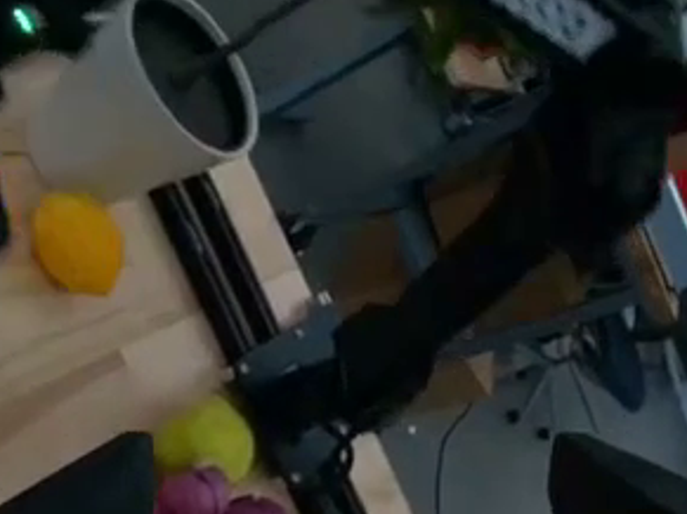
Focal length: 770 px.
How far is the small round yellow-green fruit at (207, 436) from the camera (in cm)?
56.5
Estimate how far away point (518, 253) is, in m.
0.465
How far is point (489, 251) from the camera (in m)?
0.487
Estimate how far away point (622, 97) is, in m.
0.345
